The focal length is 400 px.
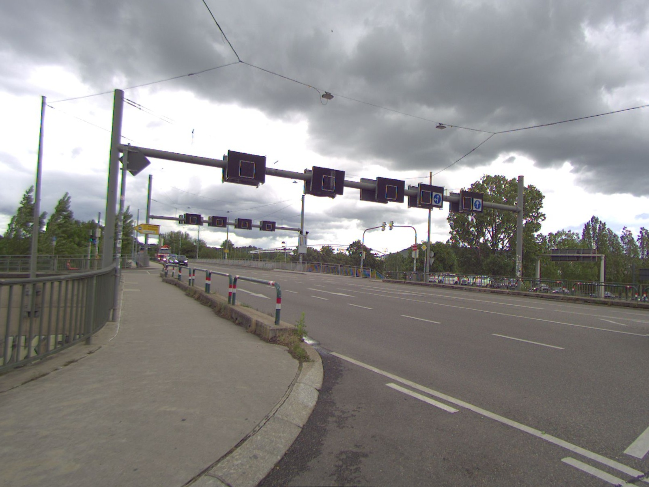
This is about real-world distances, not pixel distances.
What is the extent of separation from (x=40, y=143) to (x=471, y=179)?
64581 millimetres

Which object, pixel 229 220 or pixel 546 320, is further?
pixel 229 220

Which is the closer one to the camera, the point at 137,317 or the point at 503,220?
the point at 137,317

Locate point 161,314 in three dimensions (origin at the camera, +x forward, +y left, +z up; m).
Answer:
(8.45, 3.42, -1.43)

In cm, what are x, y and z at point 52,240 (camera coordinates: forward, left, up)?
(3573, 2392, 29)

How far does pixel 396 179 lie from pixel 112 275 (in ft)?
56.6

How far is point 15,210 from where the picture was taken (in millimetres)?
41382

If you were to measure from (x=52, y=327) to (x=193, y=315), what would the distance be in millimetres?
25743

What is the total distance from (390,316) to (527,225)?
6410cm

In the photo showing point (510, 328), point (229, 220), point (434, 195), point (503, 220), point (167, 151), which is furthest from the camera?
point (503, 220)

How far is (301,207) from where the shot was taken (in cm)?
5546

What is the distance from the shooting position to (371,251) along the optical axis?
58.9 m

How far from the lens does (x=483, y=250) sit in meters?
72.5

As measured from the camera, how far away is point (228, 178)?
1922 centimetres

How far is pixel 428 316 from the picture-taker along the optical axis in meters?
9.93

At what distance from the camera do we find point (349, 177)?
2159cm

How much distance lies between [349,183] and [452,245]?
5909 centimetres

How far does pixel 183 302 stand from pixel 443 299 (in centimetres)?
892

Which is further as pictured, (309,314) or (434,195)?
(434,195)

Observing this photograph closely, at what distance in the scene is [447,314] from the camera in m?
10.4

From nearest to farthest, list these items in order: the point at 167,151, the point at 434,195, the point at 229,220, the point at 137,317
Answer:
the point at 137,317 < the point at 167,151 < the point at 434,195 < the point at 229,220

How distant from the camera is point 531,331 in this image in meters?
8.10

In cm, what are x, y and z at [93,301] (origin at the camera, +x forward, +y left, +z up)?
(605, 345, -83)
